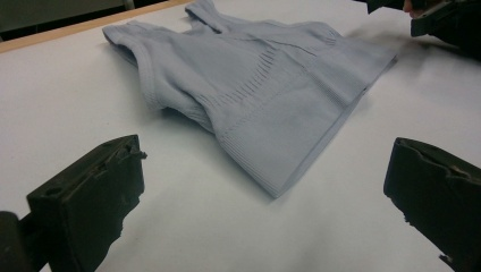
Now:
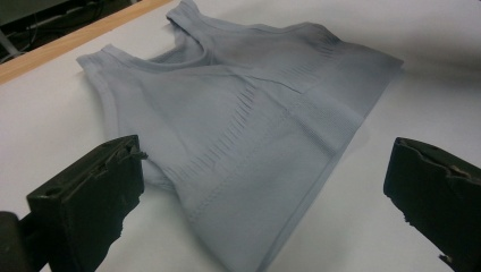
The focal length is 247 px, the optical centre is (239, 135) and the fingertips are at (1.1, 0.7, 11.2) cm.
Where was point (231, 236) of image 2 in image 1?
[260, 157]
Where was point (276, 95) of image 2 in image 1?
[294, 56]
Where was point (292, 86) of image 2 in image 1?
[307, 51]
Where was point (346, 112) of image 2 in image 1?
[355, 74]
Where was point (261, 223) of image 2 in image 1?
[285, 151]
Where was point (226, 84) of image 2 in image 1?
[249, 46]
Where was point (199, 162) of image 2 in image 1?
[228, 97]
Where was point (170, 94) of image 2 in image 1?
[199, 48]
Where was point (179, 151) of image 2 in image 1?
[210, 87]
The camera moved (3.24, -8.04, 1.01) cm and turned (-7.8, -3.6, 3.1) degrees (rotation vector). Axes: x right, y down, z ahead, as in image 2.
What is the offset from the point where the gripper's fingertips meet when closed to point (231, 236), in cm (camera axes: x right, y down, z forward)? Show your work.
Same point in image 1: (260, 157)
Lens distortion: small
Without the rotation = (260, 157) rotated by (7.8, 3.6, -3.1) degrees = (276, 122)
Shift in y = 122 − 236 = -114 px
Pixels from centre = 122 − 135 = -13 px
Depth = (focal length × move down − pixels from centre × move ahead) ÷ shift = (247 × (-8.04) − (-13) × 1.01) ÷ (-114) = (-1985.88 − (-13.13)) ÷ (-114) = -1972.75 ÷ (-114) = 17.3 cm
Right of the camera = (x − centre x) × depth ÷ focal length = (231 − 239) × 17.3 ÷ 247 = -0.6 cm
Down from the camera = (y − centre y) × depth ÷ focal length = (236 − 135) × 17.3 ÷ 247 = 7.1 cm
Offset = (right, down, depth) − fingertips = (-0.6, 7.1, 17.3) − (1.1, 0.7, 11.2) = (-1.7, 6.4, 6.1) cm
Would closing now pinch that exact spot? no
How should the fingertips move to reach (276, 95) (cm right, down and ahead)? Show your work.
Same point in image 1: (294, 56)
Lens distortion: small
Without the rotation = (294, 56) rotated by (7.8, 3.6, -3.1) degrees = (309, 12)
Shift in y = 12 − 95 = -83 px
Pixels from centre = 12 − 135 = -123 px
Depth = (focal length × move down − pixels from centre × move ahead) ÷ shift = (247 × (-8.04) − (-123) × 1.01) ÷ (-83) = (-1985.88 − (-124.23)) ÷ (-83) = -1861.65 ÷ (-83) = 22.4 cm
Right of the camera = (x − centre x) × depth ÷ focal length = (276 − 239) × 22.4 ÷ 247 = 3.4 cm
Down from the camera = (y − centre y) × depth ÷ focal length = (95 − 135) × 22.4 ÷ 247 = -3.6 cm
Offset = (right, down, depth) − fingertips = (3.4, -3.6, 22.4) − (1.1, 0.7, 11.2) = (2.3, -4.3, 11.2) cm
Would closing now pinch that exact spot? no
